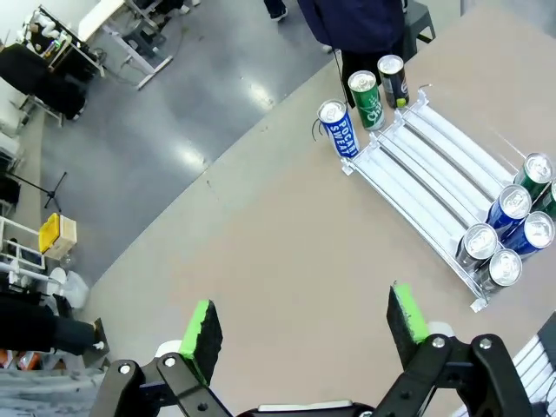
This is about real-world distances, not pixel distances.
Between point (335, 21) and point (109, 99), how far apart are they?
319.6 cm

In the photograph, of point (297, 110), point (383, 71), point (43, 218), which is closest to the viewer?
point (383, 71)

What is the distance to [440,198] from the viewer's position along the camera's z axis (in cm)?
52.2

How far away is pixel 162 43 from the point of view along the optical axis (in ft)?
10.314

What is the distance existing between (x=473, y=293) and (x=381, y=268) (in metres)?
0.173

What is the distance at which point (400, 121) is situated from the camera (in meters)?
0.596

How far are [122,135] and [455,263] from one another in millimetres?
2985

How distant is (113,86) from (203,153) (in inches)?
85.62

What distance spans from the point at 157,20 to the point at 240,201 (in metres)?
3.380

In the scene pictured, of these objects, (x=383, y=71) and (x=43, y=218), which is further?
(x=43, y=218)

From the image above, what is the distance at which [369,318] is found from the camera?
513 mm

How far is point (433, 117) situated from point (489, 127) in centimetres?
12.5

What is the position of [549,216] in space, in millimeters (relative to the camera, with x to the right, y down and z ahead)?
(374, 6, 316)

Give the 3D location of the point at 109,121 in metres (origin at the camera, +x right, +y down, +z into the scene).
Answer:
(-1.814, -0.985, 2.962)

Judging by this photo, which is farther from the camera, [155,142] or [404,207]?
[155,142]

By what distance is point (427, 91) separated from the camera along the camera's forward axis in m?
0.608

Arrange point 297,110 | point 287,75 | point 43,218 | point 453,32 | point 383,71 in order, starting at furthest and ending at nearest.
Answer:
1. point 43,218
2. point 287,75
3. point 297,110
4. point 453,32
5. point 383,71

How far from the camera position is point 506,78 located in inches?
21.12

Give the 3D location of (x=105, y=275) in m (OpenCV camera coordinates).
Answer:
(-1.311, 0.481, 2.125)

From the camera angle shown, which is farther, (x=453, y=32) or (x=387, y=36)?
(x=387, y=36)

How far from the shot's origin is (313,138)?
5.926ft

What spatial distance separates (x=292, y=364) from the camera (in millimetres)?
539

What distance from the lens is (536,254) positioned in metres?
0.419
